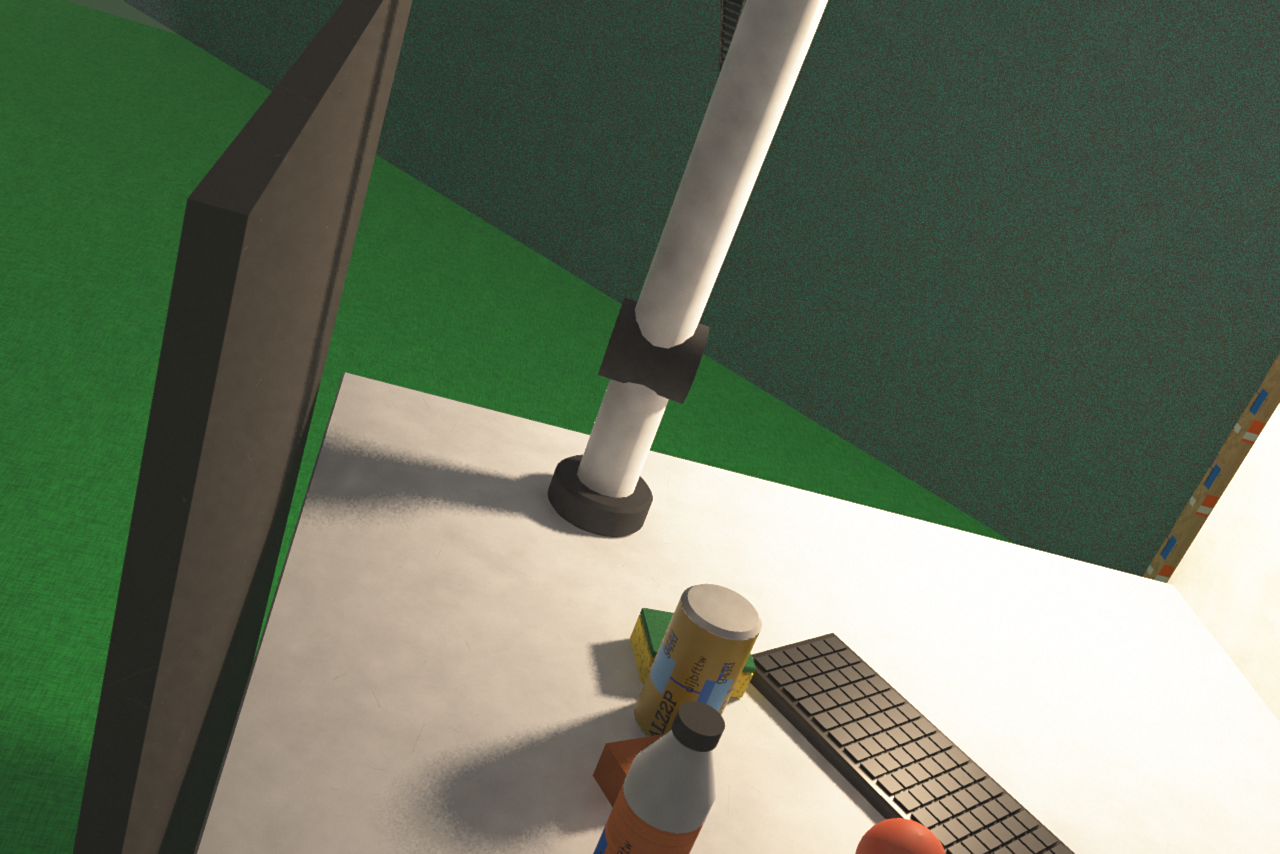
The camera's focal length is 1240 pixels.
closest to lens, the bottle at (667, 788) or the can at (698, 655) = The bottle
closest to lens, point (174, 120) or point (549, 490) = Point (549, 490)
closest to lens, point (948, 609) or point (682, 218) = Point (682, 218)
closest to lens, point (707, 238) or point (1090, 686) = Point (707, 238)
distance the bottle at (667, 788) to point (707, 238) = 1.7 feet
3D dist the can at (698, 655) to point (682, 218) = 1.2 feet
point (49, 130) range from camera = 11.8 feet
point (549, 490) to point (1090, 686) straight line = 1.9 feet
